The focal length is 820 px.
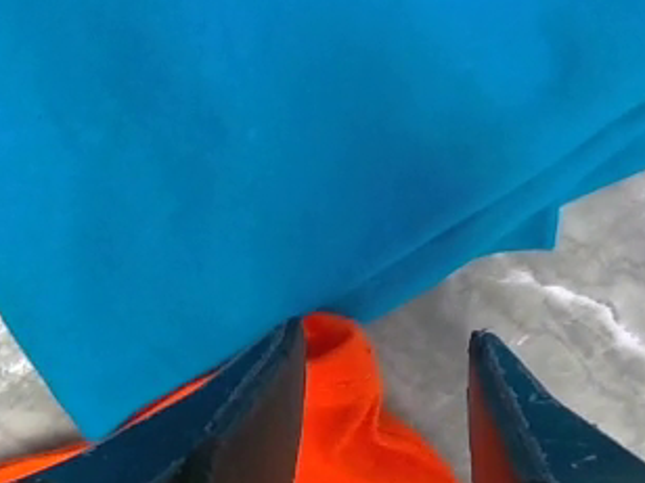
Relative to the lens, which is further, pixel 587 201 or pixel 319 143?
pixel 587 201

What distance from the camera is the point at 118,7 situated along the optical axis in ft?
0.50

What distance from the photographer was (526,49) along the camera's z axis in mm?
164

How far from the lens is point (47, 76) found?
0.15 m

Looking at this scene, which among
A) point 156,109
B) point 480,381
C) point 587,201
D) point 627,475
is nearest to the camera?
point 627,475

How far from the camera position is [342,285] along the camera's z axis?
0.17 meters

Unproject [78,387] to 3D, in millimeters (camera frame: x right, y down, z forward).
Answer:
(-48, 29, 170)

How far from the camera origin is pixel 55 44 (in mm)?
152

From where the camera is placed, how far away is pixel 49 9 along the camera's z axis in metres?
0.15

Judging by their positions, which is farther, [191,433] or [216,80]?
[216,80]

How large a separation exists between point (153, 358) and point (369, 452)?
59mm

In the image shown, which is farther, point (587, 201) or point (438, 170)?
point (587, 201)

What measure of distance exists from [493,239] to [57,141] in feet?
0.30

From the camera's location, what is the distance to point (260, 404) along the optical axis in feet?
0.36

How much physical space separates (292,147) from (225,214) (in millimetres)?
19

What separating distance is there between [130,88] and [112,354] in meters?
0.05

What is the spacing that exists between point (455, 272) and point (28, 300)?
0.09 meters

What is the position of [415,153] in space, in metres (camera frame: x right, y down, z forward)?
(0.019, -0.018, 0.167)

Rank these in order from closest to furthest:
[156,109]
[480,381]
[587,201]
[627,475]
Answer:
1. [627,475]
2. [480,381]
3. [156,109]
4. [587,201]

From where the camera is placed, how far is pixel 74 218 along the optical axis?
0.16 meters

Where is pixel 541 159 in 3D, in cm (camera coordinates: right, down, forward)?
(4.6, -1.7, 17.0)

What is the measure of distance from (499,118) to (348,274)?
0.148ft

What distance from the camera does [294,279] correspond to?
16.9 centimetres
